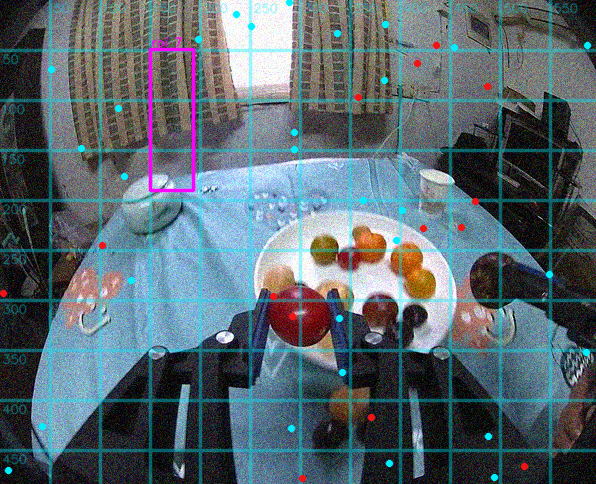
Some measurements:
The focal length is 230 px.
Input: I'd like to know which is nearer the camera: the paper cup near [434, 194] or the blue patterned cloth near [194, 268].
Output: blue patterned cloth
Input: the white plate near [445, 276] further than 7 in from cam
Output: yes
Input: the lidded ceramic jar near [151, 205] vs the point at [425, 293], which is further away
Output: lidded ceramic jar near [151, 205]
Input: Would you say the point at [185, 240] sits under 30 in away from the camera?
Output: yes
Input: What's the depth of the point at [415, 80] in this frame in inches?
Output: 34.2
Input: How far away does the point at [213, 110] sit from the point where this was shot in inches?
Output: 30.2
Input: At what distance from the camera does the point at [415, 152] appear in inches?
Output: 43.5
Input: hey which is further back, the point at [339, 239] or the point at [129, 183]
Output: point at [129, 183]
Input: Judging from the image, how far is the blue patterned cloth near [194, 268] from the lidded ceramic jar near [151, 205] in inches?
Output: 6.5
